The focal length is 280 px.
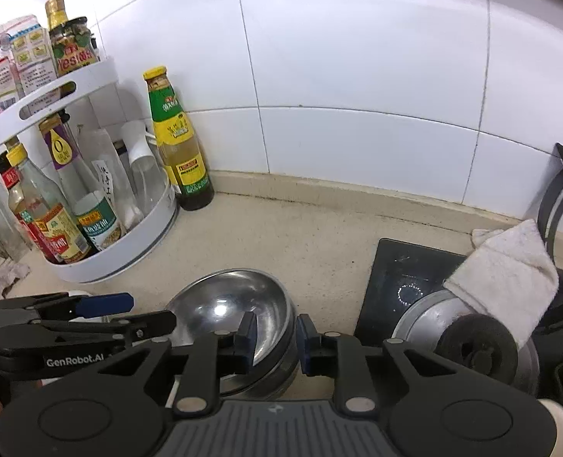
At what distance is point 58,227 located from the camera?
0.351 m

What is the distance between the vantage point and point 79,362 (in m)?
0.126

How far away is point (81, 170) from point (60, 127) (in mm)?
75

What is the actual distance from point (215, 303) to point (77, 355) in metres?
0.126

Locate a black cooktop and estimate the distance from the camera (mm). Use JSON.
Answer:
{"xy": [408, 271], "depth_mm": 366}

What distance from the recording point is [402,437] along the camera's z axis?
0.043m

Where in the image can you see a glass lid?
(426, 321)

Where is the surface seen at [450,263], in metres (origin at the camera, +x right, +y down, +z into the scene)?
(0.237, 0.045, 0.363)

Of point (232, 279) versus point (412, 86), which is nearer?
point (232, 279)

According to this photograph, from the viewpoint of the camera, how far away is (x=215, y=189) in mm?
571

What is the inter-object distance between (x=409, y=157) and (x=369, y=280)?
0.189 m

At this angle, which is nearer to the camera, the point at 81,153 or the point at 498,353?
the point at 498,353

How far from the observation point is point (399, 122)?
367 millimetres

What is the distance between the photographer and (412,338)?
0.286 m

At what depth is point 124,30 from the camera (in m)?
0.402

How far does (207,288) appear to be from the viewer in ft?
0.784

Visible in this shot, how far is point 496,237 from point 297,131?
1.113 feet

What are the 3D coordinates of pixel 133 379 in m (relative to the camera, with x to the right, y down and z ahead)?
(-0.037, 0.037, 0.060)

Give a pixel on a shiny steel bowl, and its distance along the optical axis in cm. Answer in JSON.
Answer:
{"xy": [229, 305], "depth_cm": 23.5}

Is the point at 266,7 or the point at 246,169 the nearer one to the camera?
the point at 266,7
